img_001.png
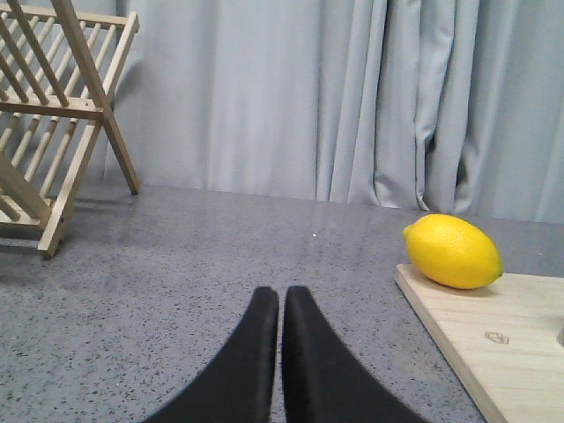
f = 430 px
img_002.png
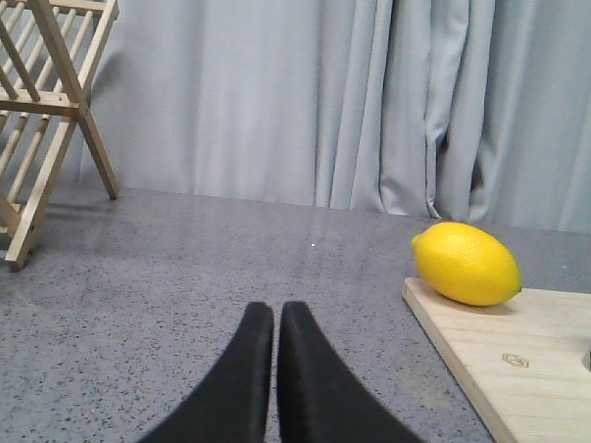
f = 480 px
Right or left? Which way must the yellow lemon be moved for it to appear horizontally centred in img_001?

left

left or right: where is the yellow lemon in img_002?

right

